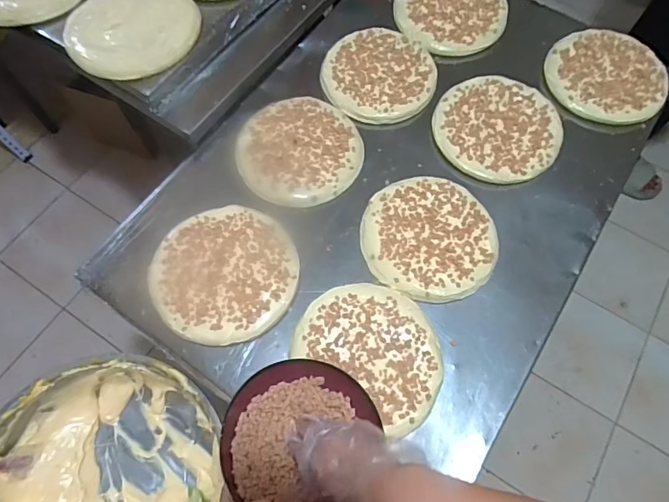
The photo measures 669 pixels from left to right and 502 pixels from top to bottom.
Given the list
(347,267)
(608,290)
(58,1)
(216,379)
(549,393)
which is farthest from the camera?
(608,290)

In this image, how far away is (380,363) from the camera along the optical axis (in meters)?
0.575

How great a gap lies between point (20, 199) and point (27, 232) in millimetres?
114

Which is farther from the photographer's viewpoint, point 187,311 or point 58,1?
point 58,1

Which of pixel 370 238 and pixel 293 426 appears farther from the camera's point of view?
pixel 370 238

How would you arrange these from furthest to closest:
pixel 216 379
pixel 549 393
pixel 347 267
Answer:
pixel 549 393 → pixel 347 267 → pixel 216 379

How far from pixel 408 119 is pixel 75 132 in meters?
1.319

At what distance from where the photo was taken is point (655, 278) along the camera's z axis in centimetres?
137.5

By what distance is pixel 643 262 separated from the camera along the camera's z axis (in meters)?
1.395

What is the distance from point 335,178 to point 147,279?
0.309m

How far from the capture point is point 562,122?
0.721m

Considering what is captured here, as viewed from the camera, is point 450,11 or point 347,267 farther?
point 450,11

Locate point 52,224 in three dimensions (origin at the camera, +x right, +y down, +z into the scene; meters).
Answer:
(-0.913, -0.085, 1.431)

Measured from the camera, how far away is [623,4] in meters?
1.900

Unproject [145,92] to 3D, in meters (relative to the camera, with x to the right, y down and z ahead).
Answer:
(-0.282, -0.237, 0.660)

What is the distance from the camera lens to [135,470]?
75.6cm

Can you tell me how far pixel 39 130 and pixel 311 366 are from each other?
152.5cm

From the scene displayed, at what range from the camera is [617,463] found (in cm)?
116.5

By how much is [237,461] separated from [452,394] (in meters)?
0.289

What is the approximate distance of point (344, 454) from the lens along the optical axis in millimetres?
390

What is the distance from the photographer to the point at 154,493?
29.18 inches

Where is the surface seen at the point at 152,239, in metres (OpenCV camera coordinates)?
(-0.268, -0.016, 0.653)

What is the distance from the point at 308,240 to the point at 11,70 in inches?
52.81
